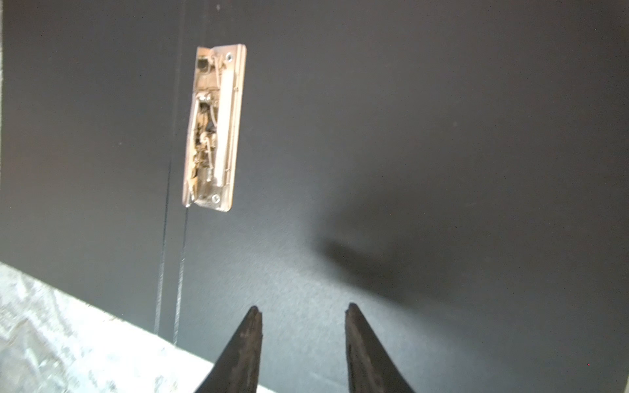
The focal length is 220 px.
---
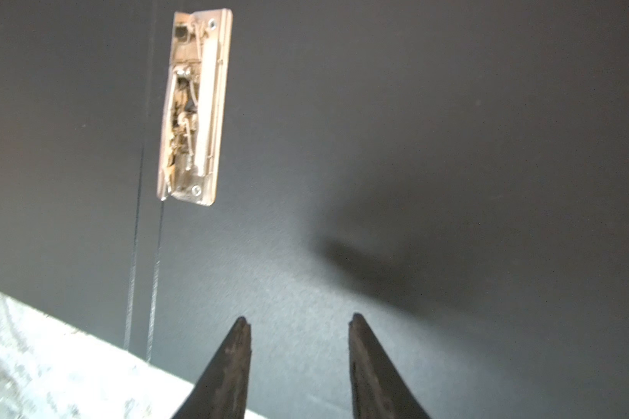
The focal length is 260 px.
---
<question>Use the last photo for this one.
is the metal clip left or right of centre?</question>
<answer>left</answer>
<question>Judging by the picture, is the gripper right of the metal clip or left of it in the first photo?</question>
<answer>right</answer>
